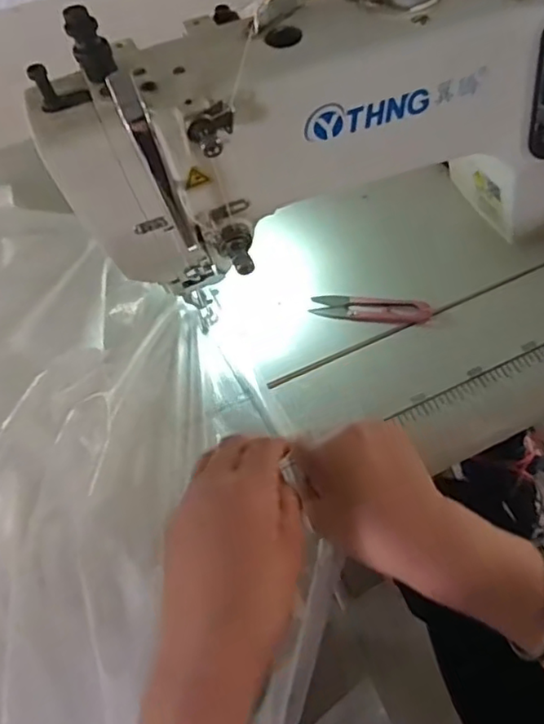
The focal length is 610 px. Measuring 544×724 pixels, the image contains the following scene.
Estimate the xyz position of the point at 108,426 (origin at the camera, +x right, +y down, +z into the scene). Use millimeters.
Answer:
(-106, 41, 439)

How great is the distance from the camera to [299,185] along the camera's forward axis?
1.323 ft

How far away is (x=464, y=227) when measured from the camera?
1.743ft

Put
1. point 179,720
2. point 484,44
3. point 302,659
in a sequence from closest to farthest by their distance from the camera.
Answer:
1. point 179,720
2. point 484,44
3. point 302,659

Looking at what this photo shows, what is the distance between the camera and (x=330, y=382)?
0.484 meters

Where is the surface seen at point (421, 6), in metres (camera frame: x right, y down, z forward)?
(0.092, -0.221, 0.347)

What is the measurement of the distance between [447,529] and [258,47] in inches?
12.01

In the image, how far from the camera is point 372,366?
485 millimetres

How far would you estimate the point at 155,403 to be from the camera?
464 mm

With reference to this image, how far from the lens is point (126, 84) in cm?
30.6

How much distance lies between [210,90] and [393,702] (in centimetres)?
88.5

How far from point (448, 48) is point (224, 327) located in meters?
0.281

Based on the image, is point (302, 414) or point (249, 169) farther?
point (302, 414)

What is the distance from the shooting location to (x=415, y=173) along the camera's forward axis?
1.862 feet

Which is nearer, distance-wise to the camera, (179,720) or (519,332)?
(179,720)

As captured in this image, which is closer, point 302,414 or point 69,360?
point 69,360

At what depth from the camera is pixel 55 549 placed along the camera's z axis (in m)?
0.420

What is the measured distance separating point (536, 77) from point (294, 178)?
172 millimetres

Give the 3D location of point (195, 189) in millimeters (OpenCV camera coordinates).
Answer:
(-44, -106, 369)

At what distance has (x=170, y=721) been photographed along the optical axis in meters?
0.306

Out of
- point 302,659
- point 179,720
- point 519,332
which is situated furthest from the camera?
point 519,332

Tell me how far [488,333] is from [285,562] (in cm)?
25.3

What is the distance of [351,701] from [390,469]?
724mm
